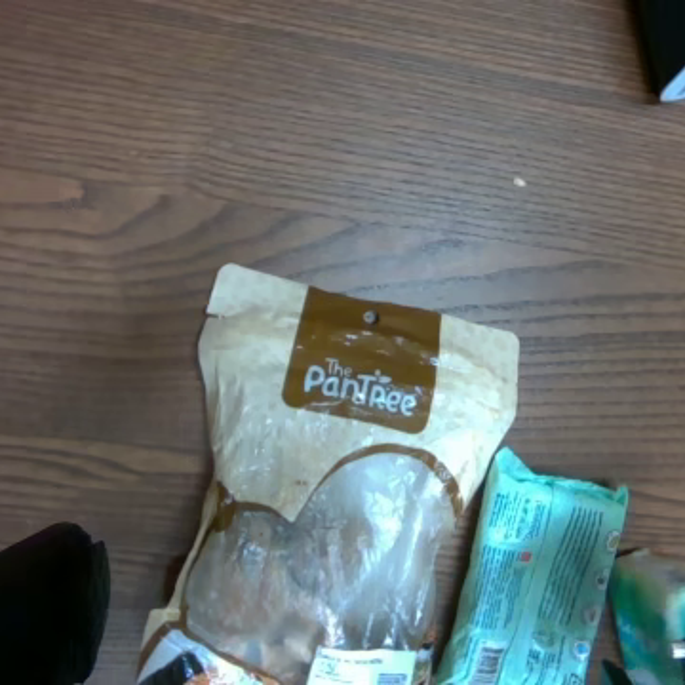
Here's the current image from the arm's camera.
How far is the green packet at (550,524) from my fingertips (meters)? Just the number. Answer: 0.230
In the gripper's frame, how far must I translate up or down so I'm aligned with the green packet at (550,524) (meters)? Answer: down by 0.142
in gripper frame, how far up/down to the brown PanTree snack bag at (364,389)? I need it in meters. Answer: down by 0.073
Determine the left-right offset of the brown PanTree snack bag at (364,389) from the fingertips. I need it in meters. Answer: left by 0.014
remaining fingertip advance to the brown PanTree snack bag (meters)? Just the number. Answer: 0.178
